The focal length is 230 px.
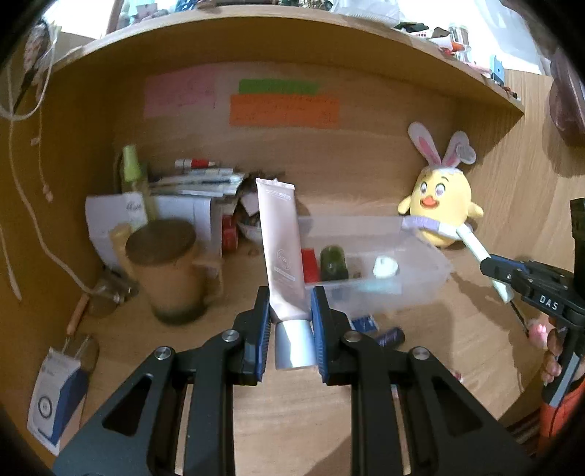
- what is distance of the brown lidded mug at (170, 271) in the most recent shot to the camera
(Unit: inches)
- 8.3 inches
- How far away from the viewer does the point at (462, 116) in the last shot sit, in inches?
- 14.6 inches
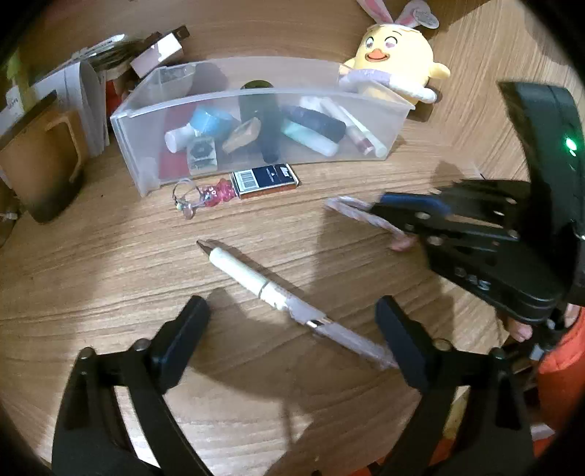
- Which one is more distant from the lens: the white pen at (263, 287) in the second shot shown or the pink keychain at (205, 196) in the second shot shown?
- the pink keychain
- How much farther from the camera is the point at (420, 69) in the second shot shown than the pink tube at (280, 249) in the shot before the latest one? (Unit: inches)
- 4.6 inches
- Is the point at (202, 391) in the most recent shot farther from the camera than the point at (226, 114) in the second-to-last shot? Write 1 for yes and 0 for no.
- 0
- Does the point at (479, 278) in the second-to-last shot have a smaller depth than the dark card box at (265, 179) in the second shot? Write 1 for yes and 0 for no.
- 0
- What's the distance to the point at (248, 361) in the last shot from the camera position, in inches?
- 4.1 inches
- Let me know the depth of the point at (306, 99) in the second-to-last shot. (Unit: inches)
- 14.5 inches
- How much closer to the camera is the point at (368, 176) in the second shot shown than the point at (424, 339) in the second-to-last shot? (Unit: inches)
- 1.5 inches
